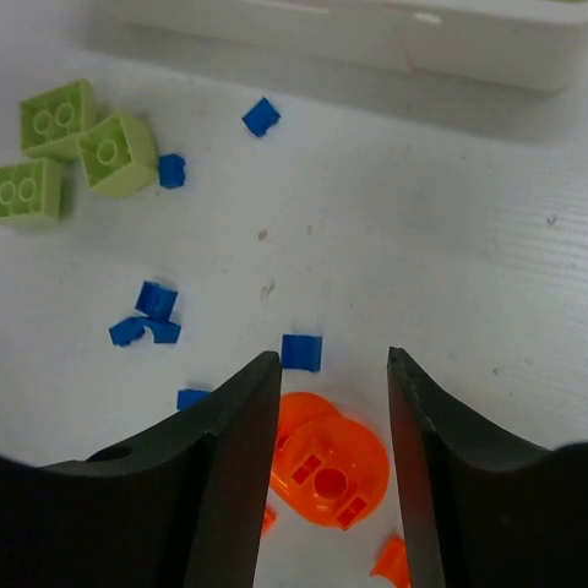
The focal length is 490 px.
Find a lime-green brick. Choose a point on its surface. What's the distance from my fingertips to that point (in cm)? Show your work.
Where the fingertips would meet: pixel (333, 360), depth: about 14.9 cm
Lime-green brick: pixel (58, 116), depth: about 26.1 cm
Ahead = object depth - fingertip depth = 26.1 - 14.9 = 11.2 cm
Right of the fingertips: about -15.4 cm
Down from the fingertips: about -11.7 cm
Straight-line distance = sqrt(ahead^2 + right^2 + down^2) = sqrt(11.2^2 + (-15.4)^2 + (-11.7)^2) = 22.3 cm
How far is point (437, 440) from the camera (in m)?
0.078
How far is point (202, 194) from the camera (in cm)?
24.9
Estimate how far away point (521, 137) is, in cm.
19.8
